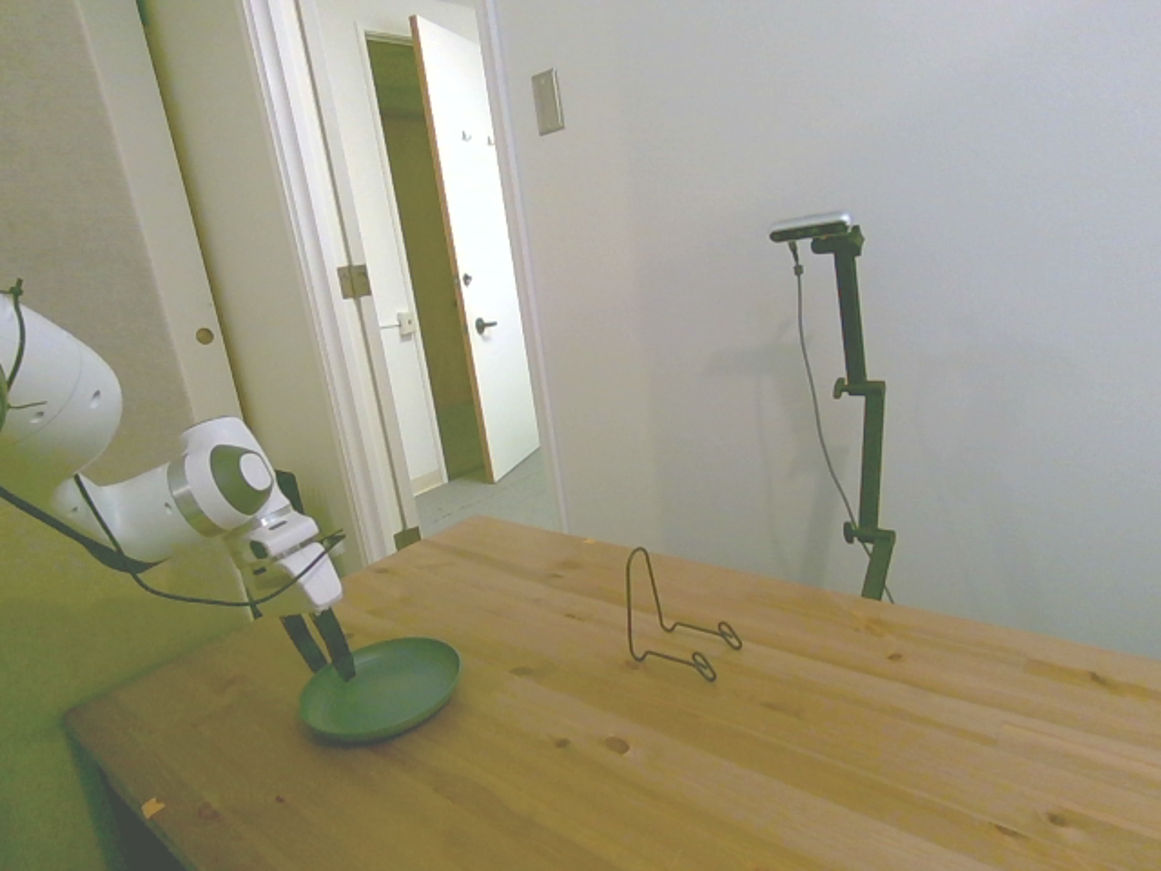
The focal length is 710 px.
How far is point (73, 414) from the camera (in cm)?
55.0
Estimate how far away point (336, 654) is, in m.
0.862
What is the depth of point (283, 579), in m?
0.859
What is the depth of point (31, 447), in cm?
54.3
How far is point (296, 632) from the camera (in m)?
0.926
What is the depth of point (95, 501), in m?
0.711
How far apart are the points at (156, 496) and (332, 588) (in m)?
0.210
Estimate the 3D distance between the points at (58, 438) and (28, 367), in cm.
6.5
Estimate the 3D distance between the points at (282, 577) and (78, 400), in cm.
37.0
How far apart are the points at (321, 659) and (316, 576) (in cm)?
18.3
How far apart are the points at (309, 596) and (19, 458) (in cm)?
33.4
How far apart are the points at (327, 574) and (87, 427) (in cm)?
32.7
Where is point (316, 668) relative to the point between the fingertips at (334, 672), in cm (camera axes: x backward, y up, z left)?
-2.4, -0.3, 3.2
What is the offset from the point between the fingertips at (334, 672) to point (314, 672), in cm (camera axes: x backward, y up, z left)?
-2.2, -0.7, 3.4
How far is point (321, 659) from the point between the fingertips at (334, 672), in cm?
4.2
